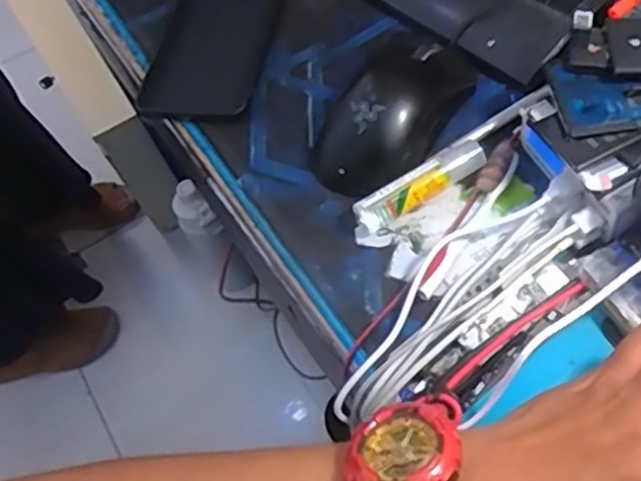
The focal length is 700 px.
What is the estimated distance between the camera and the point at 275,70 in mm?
502

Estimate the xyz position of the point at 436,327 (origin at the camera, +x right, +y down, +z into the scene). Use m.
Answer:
(0.063, 0.045, 0.374)

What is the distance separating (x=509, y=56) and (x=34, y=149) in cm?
105.2

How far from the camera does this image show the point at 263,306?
1.320 metres

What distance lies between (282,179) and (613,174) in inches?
8.14

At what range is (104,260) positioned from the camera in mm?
1525

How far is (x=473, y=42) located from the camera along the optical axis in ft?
1.520

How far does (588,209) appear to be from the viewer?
376 millimetres

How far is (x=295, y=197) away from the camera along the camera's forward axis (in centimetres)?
45.1

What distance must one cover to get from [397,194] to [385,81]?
3.08 inches

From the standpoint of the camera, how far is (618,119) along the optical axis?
1.156 ft

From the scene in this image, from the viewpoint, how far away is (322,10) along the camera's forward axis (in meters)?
0.526

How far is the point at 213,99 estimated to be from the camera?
49.4 cm

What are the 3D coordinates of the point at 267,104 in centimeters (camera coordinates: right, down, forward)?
(-3.4, -9.5, 48.8)

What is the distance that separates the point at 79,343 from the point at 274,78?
3.136ft

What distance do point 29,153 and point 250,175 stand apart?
3.171ft

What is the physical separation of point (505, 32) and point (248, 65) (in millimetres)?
183

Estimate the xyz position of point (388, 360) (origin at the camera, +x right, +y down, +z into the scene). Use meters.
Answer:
(0.038, 0.062, 0.381)
